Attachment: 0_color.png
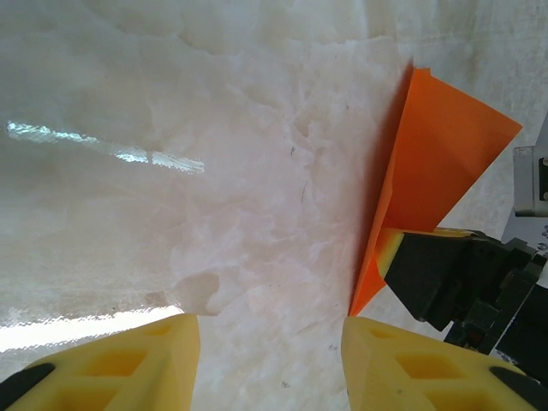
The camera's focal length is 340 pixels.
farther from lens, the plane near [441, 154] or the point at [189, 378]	the plane near [441, 154]
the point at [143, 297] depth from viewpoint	14.9 centimeters
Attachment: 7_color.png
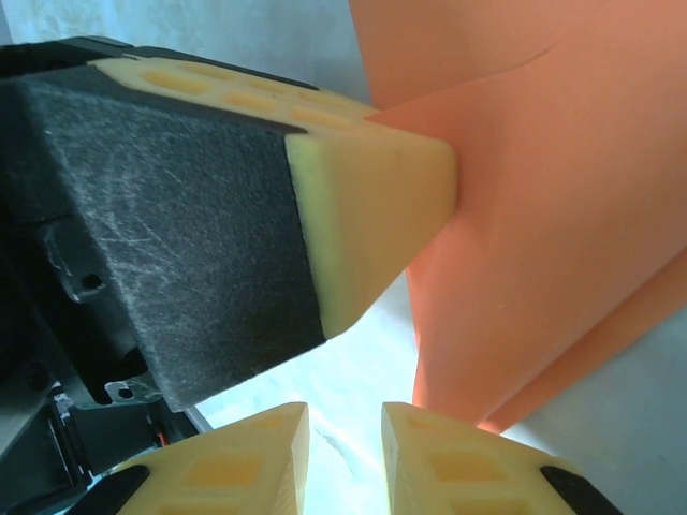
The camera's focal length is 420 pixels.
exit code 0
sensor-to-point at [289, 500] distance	6.8 centimeters
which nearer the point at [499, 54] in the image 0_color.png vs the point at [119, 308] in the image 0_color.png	the point at [119, 308] in the image 0_color.png
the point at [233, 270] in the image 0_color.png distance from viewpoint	18.1 centimeters
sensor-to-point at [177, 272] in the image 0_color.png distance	15.8 centimeters
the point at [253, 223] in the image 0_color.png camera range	18.2 centimeters
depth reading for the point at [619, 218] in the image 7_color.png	6.8 centimeters
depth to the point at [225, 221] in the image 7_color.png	6.1 centimeters
